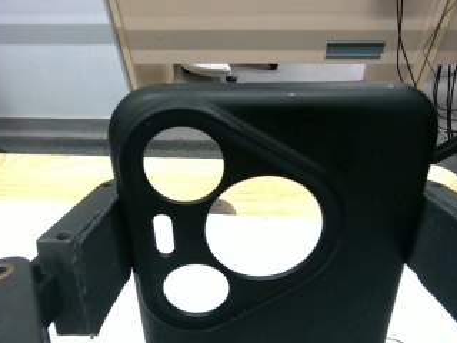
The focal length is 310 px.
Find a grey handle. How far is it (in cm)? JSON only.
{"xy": [354, 49], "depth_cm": 117.7}
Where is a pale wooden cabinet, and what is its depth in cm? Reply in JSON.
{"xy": [259, 36], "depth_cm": 117.3}
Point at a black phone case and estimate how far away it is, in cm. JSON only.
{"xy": [309, 215], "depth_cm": 26.6}
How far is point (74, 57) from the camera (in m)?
1.237
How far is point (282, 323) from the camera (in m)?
0.093
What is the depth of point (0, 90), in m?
1.363
